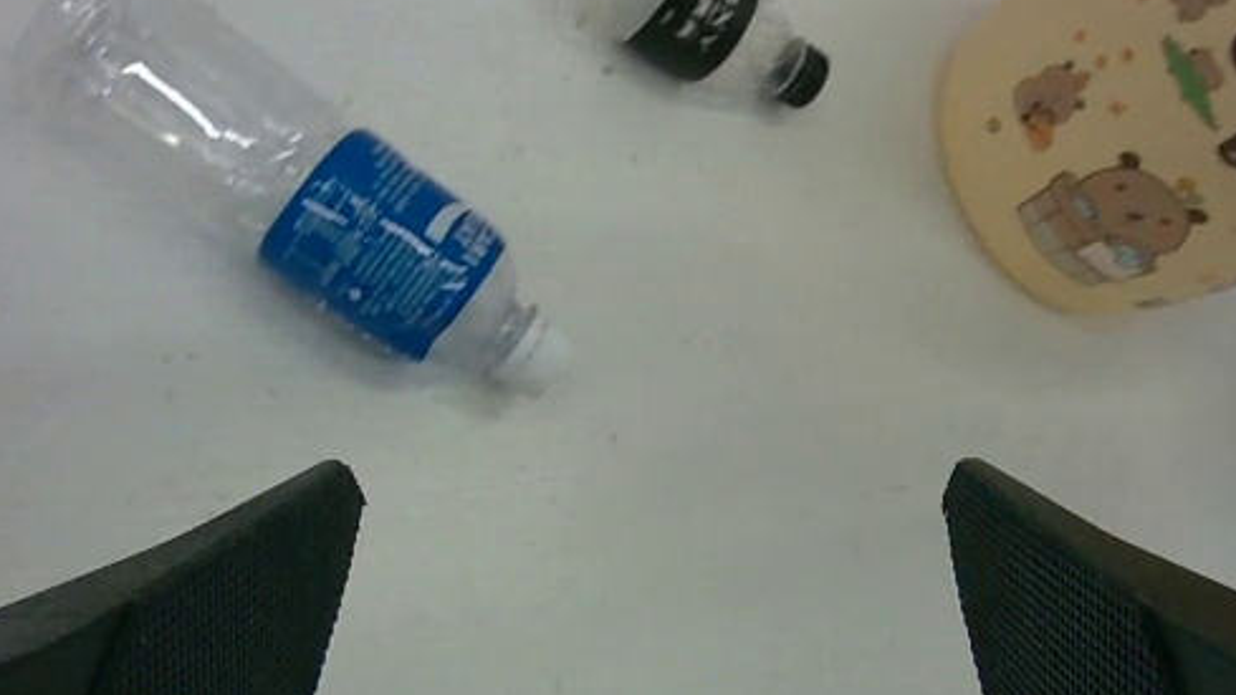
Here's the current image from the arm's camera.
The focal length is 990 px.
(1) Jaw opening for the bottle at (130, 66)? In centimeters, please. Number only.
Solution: 5.8
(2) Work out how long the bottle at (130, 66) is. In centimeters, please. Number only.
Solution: 21.4
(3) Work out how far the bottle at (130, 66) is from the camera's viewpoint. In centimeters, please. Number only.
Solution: 32.7
